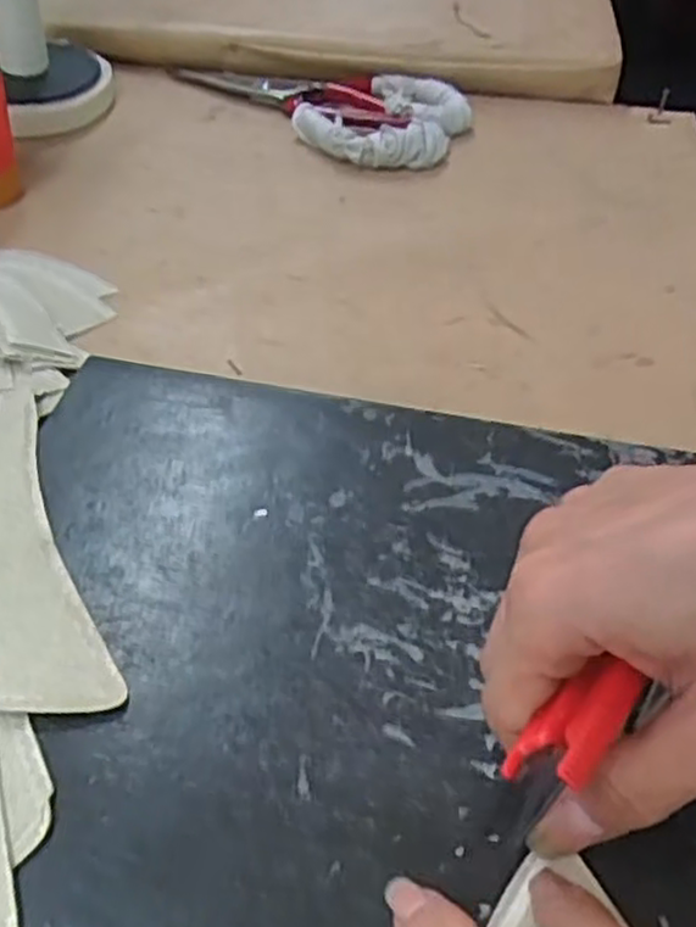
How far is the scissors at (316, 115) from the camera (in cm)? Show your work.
Edge pixels: (182, 82), (455, 88)
Physical size across the line of sight ~ 19.0 cm
Size in pixels = sqrt((455 - 182)**2 + (88 - 82)**2) = 273 px
Focal length ~ 870 px
Distance from the camera = focal length * physical size / size in pixels = 870 * 19.0 / 273 = 60.5 cm
